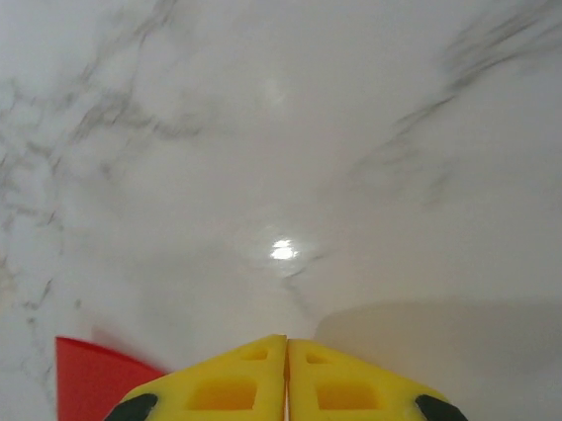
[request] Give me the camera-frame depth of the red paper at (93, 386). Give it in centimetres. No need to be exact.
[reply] 14 centimetres
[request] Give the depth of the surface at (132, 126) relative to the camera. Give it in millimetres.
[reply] 131 millimetres
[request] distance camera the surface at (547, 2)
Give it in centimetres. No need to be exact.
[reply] 7 centimetres
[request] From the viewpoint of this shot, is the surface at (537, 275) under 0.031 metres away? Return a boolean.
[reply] false
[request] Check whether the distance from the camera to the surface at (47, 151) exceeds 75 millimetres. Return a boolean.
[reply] true
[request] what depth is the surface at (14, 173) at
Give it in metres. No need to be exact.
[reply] 0.18 metres
